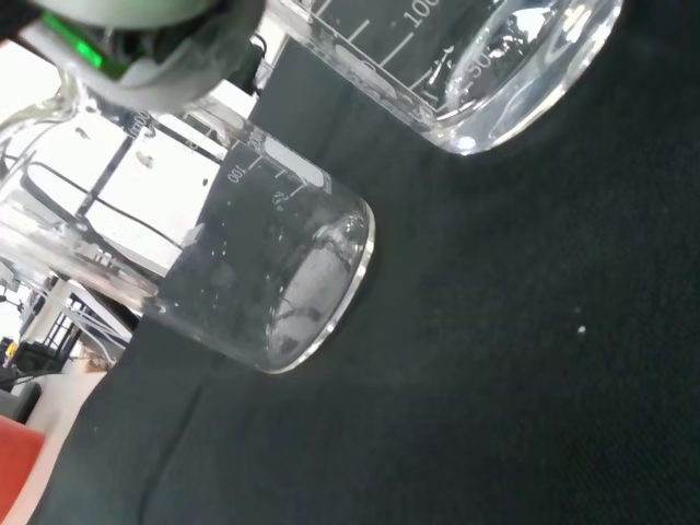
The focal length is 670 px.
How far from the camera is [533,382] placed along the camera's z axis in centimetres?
11.4

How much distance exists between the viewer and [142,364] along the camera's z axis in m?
0.386

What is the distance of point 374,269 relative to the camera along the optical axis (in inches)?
7.53

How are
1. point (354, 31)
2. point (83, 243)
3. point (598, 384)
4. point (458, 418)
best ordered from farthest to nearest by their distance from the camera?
point (83, 243)
point (354, 31)
point (458, 418)
point (598, 384)

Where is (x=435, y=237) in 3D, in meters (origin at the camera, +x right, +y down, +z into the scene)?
(0.021, -0.007, 0.171)

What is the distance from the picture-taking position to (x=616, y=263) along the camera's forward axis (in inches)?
4.45

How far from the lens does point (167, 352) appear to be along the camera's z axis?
0.353 metres

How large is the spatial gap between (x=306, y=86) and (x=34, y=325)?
1.940 meters

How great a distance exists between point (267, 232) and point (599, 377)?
4.32 inches

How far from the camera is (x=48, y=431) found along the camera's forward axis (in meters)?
0.593

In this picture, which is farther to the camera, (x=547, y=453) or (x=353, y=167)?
(x=353, y=167)

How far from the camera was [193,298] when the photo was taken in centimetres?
18.9

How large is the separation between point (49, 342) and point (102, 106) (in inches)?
85.30

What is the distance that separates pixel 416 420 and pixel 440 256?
4.4cm

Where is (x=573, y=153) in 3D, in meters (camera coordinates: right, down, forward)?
(0.046, -0.023, 0.140)

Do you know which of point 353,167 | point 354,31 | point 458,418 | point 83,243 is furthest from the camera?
point 353,167

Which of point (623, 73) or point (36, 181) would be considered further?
point (36, 181)

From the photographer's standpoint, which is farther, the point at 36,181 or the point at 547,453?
the point at 36,181

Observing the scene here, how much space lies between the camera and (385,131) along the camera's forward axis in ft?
0.810

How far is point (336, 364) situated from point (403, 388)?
3.6 cm

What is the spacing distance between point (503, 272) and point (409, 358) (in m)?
0.030

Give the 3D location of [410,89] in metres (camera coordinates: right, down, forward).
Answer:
(0.014, -0.042, 0.163)

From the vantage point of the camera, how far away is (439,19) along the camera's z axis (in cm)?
15.1
